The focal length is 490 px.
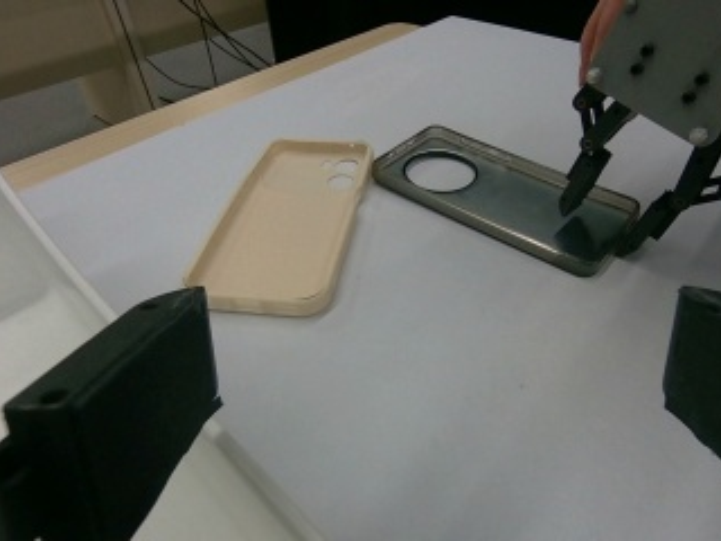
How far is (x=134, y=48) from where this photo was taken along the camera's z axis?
1.566 m

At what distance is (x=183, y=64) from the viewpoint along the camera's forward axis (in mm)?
2139

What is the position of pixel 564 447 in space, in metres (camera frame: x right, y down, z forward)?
(0.084, 0.073, 0.194)

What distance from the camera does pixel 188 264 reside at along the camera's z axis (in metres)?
0.294

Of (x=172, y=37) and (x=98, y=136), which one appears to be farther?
(x=172, y=37)

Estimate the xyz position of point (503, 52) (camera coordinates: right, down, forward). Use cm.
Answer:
(15.7, -23.8, 52.2)

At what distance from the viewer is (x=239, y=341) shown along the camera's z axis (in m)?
0.248

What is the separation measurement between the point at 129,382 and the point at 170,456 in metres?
0.017

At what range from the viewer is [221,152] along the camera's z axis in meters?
0.395

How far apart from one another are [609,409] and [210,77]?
2.273m

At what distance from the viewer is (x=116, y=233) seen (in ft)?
1.059

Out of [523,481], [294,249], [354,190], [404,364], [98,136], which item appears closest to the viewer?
[523,481]

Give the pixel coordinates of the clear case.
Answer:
(503,201)

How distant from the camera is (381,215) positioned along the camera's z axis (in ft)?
1.051

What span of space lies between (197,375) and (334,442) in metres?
0.130

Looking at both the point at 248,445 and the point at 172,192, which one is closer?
the point at 248,445

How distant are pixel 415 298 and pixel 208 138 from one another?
250 millimetres

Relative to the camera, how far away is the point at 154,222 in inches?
12.96
